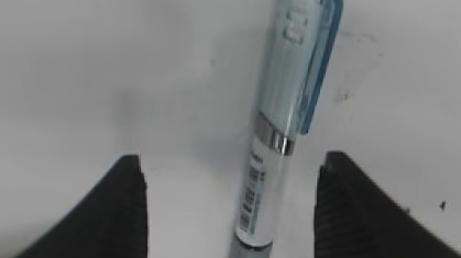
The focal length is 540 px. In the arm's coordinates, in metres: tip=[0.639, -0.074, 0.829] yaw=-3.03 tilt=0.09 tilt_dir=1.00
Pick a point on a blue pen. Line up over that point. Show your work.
Blue pen: pixel (276, 144)
Spot straight below the gripper: (232, 88)
Error right in the image ≈ 0.012 m
Error up in the image ≈ -0.010 m
Image right, in the arm's axes = (cos(yaw), sin(yaw)) = (cos(-3.03), sin(-3.03)) = (-0.994, -0.111)
Image up, in the arm's axes = (-sin(yaw), cos(yaw)) = (0.111, -0.994)
Move = error right × image right + error up × image up = 0.012 × (-0.994, -0.111) + (-0.010) × (0.111, -0.994) = (-0.013, 0.009) m
Target = tip + move = (0.639, -0.074) + (-0.013, 0.009) = (0.626, -0.065) m
Distance to move = √((-0.013)² + 0.009²) = 0.016 m
Lined up before the move (within 0.02 m)? 0.016 < 0.02, so yes
